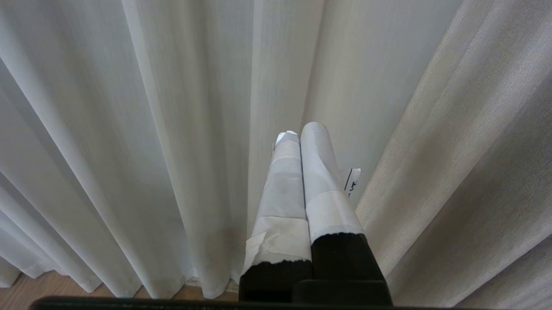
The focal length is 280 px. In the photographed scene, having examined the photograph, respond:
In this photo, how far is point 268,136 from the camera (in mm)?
458

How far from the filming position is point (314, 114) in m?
0.428

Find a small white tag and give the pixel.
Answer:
(352, 181)

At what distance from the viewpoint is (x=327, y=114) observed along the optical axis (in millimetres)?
422
